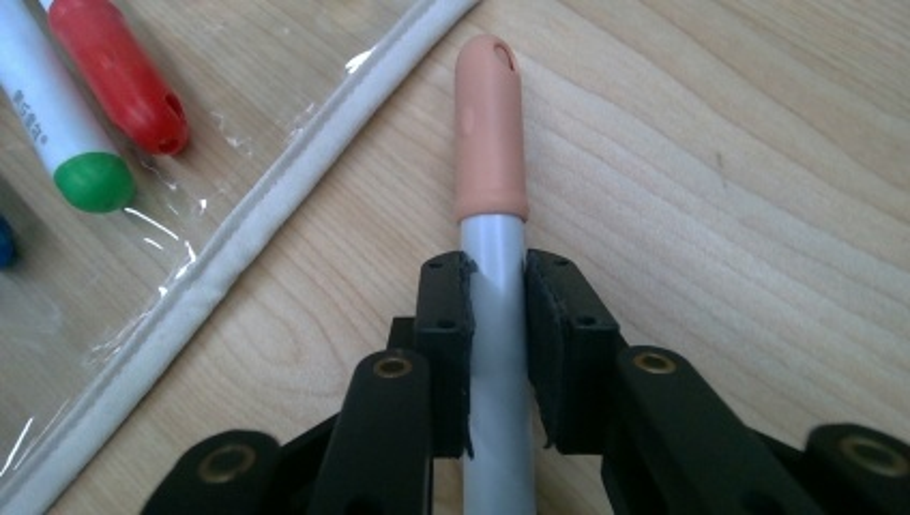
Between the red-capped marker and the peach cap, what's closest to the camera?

The peach cap

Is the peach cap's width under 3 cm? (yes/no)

Yes

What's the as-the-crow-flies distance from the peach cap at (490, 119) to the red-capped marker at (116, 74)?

9.5 cm

